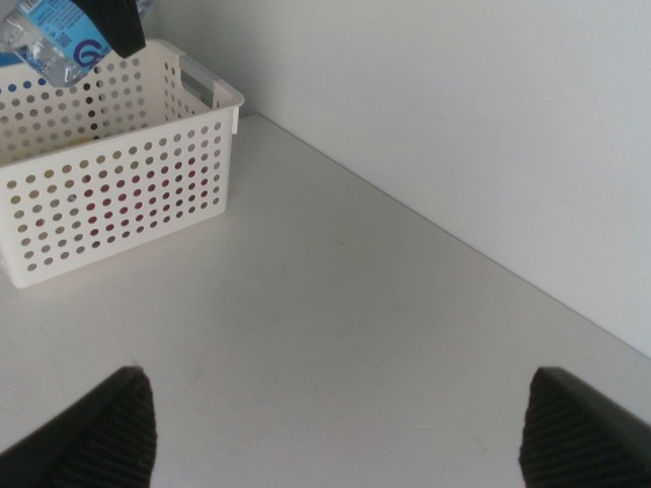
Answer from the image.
the bottle at [49, 33] alignment move from the tool axis	Left by 0.189 m, up by 0.064 m.
forward reach from the gripper tips to the bottle at [49, 33]	0.350 m.
